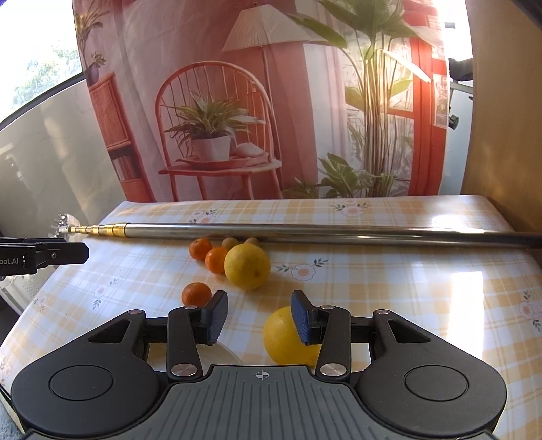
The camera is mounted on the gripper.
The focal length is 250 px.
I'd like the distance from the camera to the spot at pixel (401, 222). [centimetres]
About 36.3 centimetres from the camera.

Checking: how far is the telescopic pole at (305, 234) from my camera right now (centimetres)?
Roughly 34.8 centimetres.

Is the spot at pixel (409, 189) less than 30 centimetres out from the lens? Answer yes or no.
No.

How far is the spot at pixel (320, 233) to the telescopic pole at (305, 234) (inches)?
Just about 0.8 inches.

